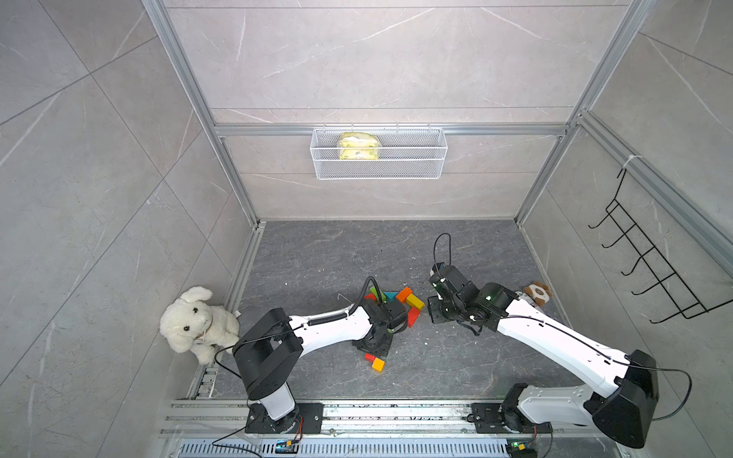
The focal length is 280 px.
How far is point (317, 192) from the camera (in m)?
1.154
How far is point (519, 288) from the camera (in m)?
1.014
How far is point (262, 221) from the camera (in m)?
1.264
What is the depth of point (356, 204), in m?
1.204
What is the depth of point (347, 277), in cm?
104.6
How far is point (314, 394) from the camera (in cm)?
79.6
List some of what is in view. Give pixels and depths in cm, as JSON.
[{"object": "aluminium base rail", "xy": [200, 429], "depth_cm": 73.6}]
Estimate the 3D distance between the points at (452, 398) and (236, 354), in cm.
62.0
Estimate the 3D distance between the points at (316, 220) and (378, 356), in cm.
69.2
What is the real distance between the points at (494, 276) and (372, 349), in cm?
57.5
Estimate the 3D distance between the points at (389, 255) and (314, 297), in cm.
33.4
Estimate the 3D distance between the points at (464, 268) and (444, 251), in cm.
10.3
